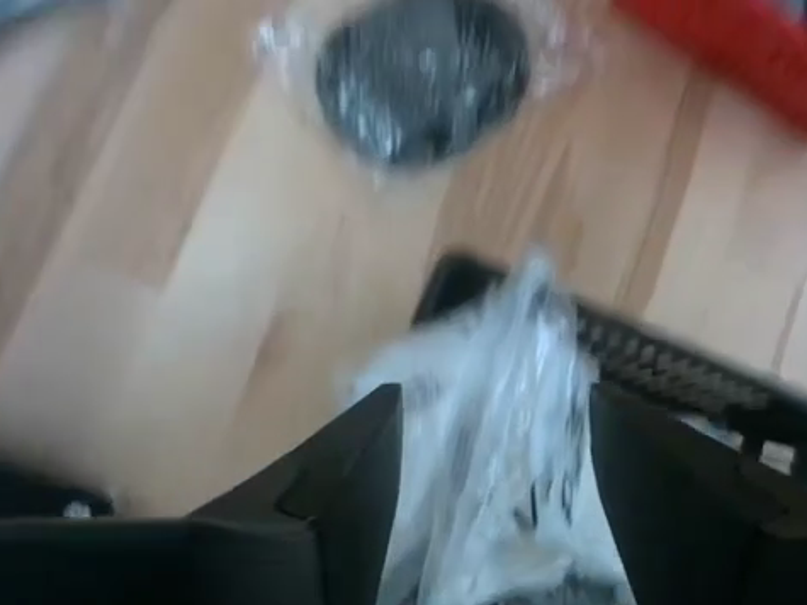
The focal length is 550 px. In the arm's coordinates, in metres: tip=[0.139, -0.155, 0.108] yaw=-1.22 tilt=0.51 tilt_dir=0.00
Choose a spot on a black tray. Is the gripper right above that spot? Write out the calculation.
Black tray: at (656, 367)
Where the gripper would land: (461, 400)
Offset right in the image: about 0.081 m
Offset up in the image: about 0.011 m
Image right, in the arm's axes = (cos(yaw), sin(yaw)) = (cos(-1.22), sin(-1.22)) = (0.344, -0.939)
Image up, in the arm's axes = (-sin(yaw), cos(yaw)) = (0.939, 0.344)
Move = offset right * image right + offset up * image up = 0.081 * (0.344, -0.939) + 0.011 * (0.939, 0.344) = (0.038, -0.072) m
New position = tip + move = (0.139, -0.155) + (0.038, -0.072) = (0.177, -0.227) m
Distance to move = sqrt(0.038^2 + (-0.072)^2) = 0.081 m
Lined up (within 0.02 m)? 0.081 >= 0.02, so no
